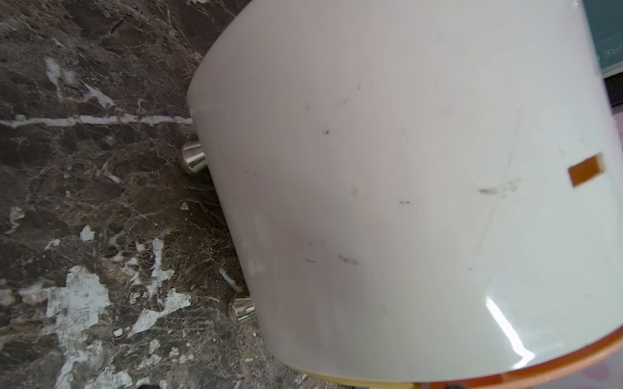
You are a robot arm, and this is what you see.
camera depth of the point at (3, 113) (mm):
190
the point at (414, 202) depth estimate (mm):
116
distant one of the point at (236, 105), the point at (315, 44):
point at (236, 105)
